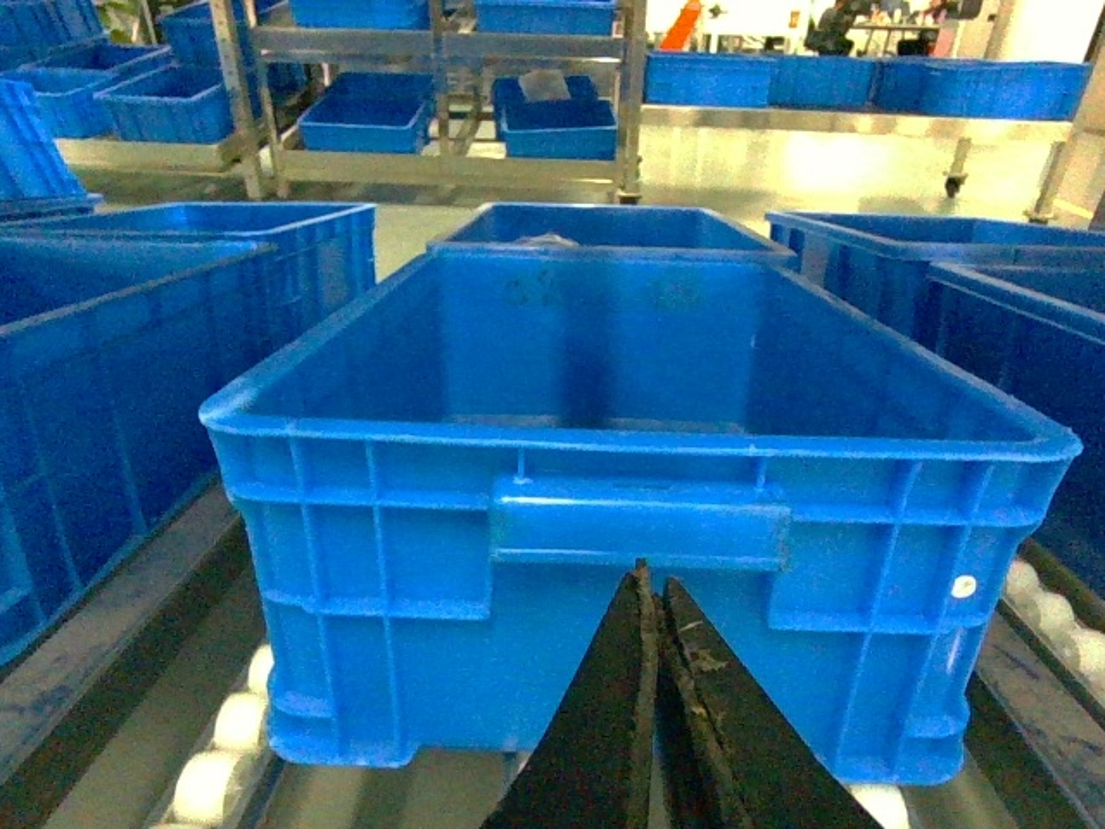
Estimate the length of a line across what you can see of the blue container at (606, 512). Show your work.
Physical span ≈ 29.6 cm
Endpoints: (234, 500), (1035, 527)
Span in the image = √((1035 - 234)² + (527 - 500)²) = 801 px
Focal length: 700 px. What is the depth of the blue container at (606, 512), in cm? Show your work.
Distance from the camera = focal length · physical span / span in the image = 700 · 29.6 / 801 = 25.9 cm
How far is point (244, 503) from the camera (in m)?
0.257
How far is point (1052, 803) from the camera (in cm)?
28.8
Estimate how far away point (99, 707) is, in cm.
32.5
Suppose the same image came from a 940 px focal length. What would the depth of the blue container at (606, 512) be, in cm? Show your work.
Distance from the camera = focal length · physical span / span in the image = 940 · 29.6 / 801 = 34.7 cm
